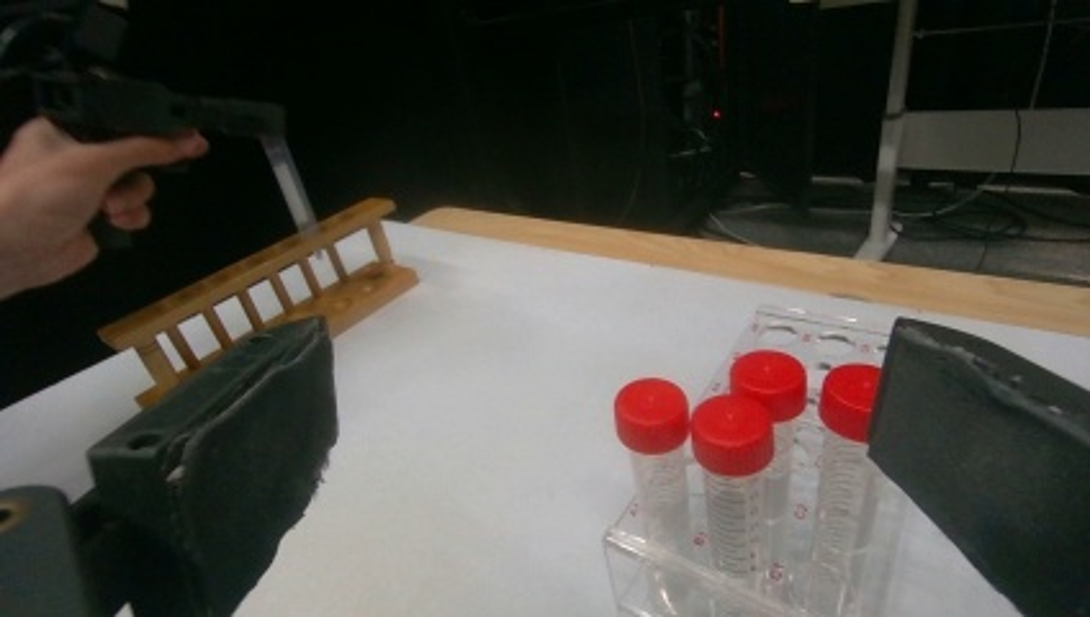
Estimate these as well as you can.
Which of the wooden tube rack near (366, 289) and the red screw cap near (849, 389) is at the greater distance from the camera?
wooden tube rack
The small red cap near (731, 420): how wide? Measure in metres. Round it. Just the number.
0.02
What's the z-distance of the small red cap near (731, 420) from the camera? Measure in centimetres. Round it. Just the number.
14
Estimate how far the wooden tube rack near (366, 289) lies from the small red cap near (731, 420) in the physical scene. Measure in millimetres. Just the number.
437
